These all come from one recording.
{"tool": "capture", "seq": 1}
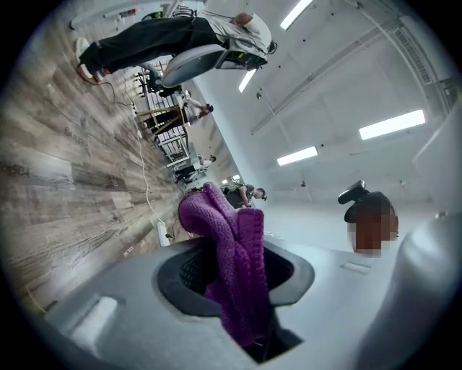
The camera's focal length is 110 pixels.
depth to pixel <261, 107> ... 3.09 m
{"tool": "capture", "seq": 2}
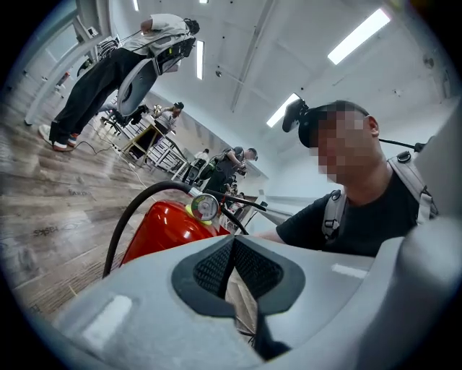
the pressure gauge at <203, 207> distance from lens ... 0.14 m
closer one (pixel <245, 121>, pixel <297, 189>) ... pixel <297, 189>
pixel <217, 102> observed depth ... 3.60 m
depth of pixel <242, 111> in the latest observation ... 3.42 m
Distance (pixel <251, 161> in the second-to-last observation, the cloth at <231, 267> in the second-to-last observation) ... 4.02 m
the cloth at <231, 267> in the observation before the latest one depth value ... 0.07 m
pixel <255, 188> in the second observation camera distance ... 4.42 m
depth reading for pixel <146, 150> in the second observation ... 1.65 m
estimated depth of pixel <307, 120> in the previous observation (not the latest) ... 2.18 m
